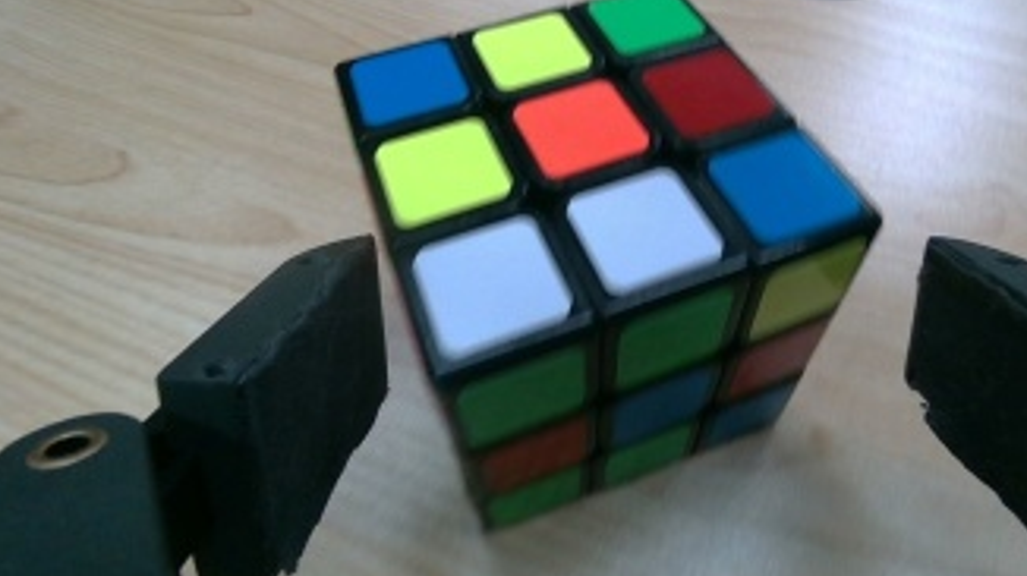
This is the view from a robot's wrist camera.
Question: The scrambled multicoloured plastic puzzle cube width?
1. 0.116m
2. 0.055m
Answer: 2.

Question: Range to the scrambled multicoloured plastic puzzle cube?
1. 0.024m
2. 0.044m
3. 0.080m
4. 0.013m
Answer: 3.

